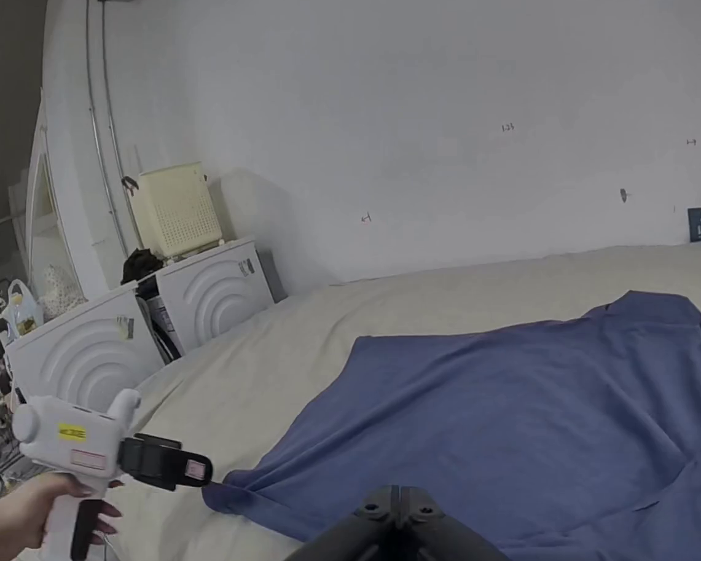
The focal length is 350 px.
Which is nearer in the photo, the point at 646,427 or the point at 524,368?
the point at 646,427

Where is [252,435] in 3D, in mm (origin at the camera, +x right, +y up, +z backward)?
(-164, -242, -513)

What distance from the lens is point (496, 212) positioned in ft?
3.705

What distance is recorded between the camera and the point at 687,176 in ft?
2.335

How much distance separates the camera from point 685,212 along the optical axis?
2.445 ft

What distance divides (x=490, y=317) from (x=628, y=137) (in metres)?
0.795

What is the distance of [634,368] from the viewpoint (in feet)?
1.115

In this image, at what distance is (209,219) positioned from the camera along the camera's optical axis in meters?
1.778

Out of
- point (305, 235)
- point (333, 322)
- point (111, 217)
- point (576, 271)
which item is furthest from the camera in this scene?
point (111, 217)

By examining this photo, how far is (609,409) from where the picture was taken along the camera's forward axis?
0.985 ft

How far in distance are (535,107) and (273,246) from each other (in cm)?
136.1

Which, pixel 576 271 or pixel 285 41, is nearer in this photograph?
pixel 576 271

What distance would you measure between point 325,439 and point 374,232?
109.5 cm

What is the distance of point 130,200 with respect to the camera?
5.337ft

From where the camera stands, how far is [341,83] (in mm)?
1294

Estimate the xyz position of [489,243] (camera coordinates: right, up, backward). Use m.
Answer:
(0.489, 0.142, -1.175)

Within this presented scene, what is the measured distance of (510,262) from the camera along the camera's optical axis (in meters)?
1.048

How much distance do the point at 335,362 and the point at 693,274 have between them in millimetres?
819

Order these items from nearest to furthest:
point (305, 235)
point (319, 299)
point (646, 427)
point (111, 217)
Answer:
1. point (646, 427)
2. point (319, 299)
3. point (305, 235)
4. point (111, 217)

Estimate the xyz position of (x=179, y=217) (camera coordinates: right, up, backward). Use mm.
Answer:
(-867, 339, -1645)

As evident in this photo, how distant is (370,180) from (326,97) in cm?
41.5

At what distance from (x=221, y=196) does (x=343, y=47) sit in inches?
41.94

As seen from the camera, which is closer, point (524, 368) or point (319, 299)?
point (524, 368)
